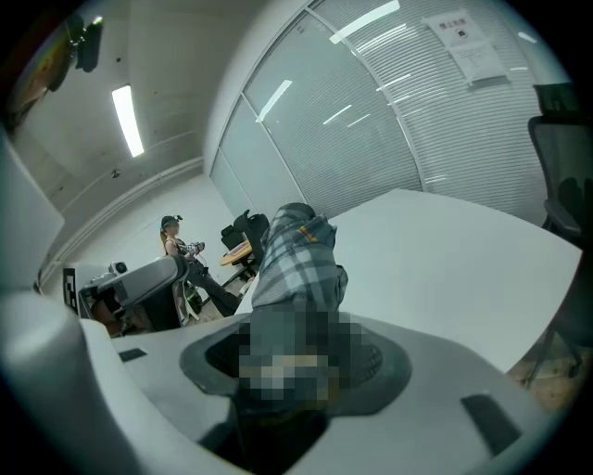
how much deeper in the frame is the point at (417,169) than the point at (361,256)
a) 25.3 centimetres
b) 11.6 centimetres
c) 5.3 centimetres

a

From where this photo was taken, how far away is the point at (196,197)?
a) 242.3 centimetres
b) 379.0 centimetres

a

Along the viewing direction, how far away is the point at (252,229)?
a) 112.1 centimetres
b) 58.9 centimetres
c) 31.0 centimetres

a

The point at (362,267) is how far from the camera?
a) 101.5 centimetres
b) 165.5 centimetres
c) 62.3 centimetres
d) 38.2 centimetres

d

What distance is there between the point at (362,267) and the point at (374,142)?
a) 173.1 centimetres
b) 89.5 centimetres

b

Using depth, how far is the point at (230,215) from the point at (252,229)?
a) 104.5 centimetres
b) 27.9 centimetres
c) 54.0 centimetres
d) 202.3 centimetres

d

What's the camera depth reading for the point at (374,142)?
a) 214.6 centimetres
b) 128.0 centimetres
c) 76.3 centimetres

c

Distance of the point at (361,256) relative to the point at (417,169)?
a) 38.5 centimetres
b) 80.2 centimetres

b

